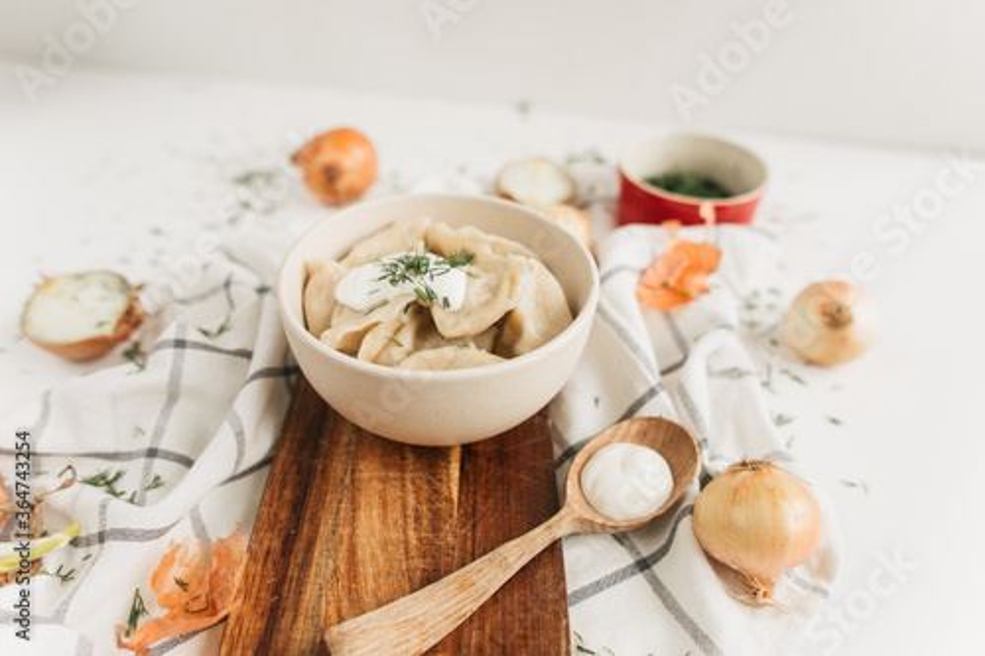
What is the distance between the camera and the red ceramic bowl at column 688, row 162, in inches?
Around 30.0 inches.

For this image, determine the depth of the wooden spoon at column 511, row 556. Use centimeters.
Around 48.0 centimeters.

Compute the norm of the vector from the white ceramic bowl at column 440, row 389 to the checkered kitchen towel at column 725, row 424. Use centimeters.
Around 18.8 centimeters.

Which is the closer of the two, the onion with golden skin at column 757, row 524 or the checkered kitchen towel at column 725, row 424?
The onion with golden skin.

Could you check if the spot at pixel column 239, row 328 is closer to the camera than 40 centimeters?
No.

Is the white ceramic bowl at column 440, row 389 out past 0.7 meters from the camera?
No.

